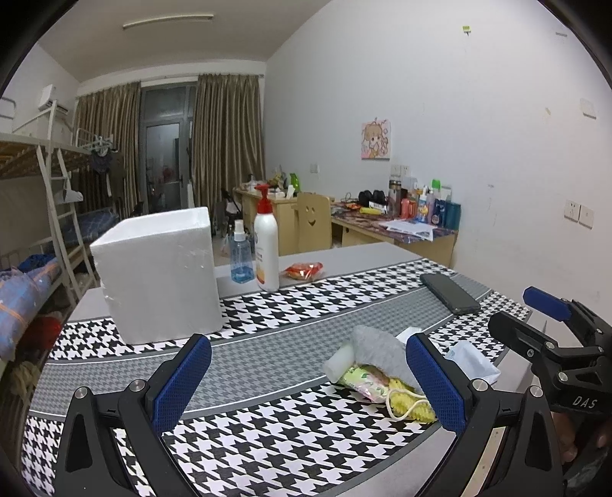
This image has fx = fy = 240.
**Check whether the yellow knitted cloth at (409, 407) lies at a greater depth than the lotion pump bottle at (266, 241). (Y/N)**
N

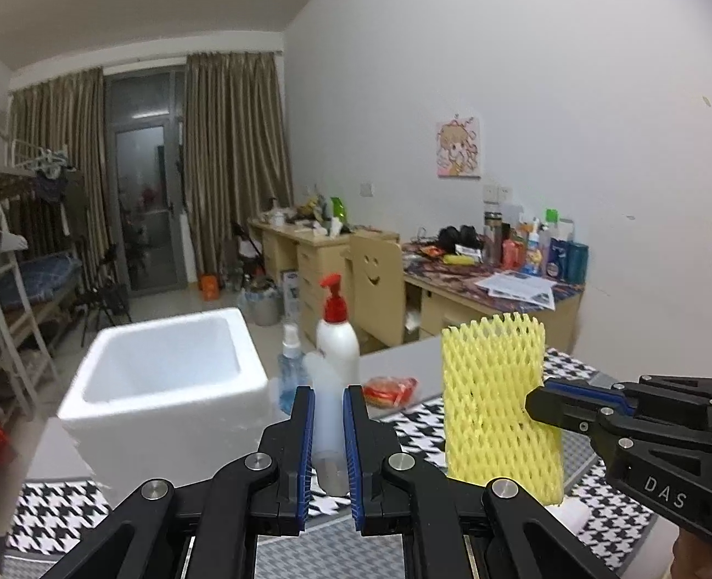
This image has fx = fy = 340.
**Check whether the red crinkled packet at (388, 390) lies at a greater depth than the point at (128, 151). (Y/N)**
N

